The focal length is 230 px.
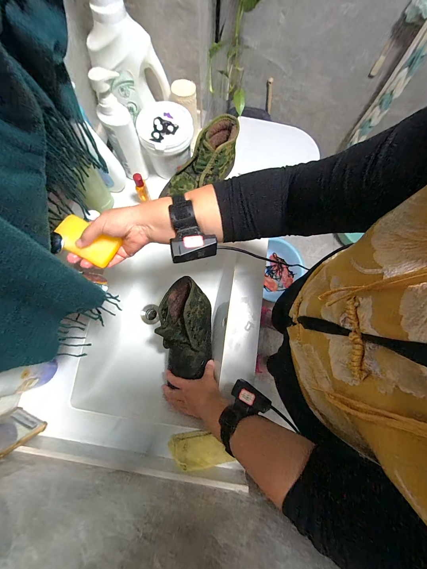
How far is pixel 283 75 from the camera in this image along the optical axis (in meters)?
1.194

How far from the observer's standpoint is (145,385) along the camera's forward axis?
554mm

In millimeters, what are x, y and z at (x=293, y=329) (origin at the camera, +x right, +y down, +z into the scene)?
(141, 80, 396)

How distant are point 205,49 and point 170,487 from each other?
0.925 metres

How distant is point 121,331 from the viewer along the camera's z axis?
2.065 ft

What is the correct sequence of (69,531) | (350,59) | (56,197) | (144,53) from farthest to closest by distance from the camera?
(350,59), (144,53), (56,197), (69,531)

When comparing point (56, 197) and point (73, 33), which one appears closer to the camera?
point (56, 197)

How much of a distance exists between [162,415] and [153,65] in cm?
76.6

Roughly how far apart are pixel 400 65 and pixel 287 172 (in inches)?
51.76

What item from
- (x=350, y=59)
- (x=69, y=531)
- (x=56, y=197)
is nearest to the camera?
(x=69, y=531)

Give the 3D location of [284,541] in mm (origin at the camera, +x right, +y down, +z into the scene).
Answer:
(97, 354, 310)

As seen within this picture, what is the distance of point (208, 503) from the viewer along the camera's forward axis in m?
0.361

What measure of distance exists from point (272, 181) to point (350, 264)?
160mm

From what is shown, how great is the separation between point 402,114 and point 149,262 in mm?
1734

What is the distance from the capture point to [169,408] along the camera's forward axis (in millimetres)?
509

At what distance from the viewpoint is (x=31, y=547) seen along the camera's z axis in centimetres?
24.9

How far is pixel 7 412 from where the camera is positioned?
450 millimetres

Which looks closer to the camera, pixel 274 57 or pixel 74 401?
pixel 74 401

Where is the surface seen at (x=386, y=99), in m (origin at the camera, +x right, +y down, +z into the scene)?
(0.839, -0.898, 1.094)

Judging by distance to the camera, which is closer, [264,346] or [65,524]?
[65,524]

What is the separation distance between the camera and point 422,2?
0.852 meters

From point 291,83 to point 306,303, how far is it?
1450 millimetres

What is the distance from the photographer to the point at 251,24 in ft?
3.256
